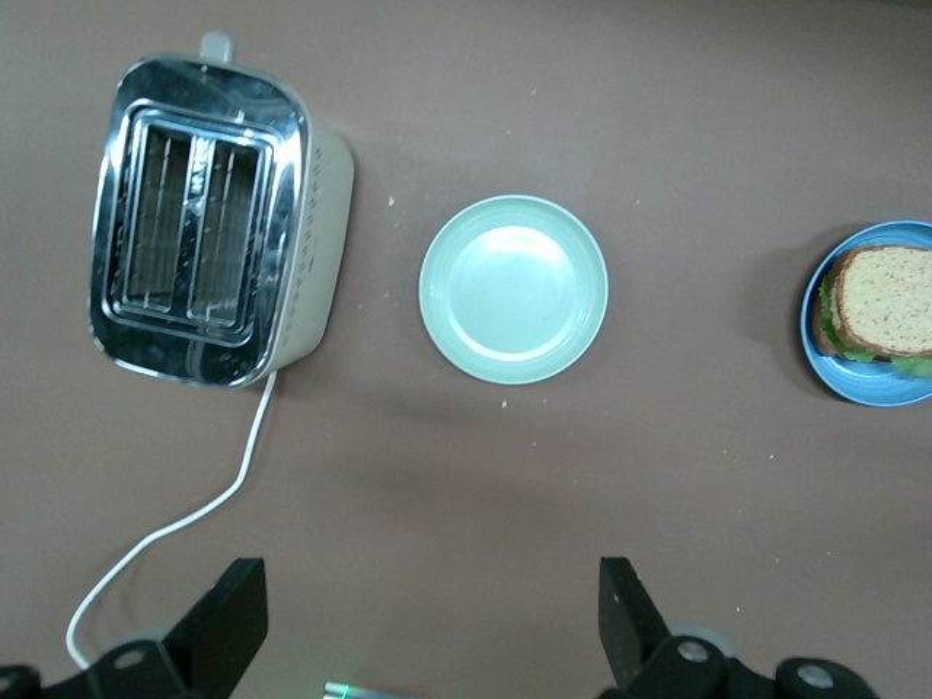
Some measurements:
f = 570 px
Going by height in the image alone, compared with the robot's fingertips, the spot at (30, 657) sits lower.
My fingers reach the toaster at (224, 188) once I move 18.5 cm left, 17.0 cm up and 29.7 cm forward.
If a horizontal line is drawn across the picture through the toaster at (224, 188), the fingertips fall below it.
